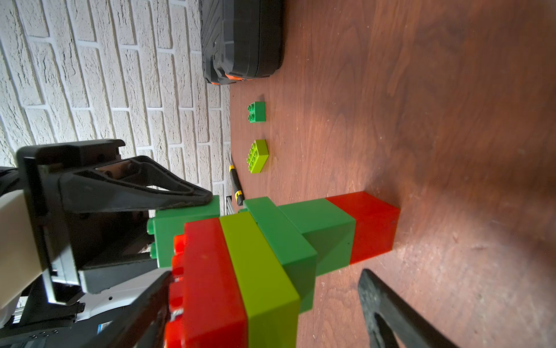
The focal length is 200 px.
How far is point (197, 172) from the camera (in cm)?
70.7
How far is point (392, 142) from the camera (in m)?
0.127
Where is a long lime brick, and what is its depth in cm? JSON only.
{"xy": [246, 239], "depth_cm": 9.6}
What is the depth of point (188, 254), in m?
0.087
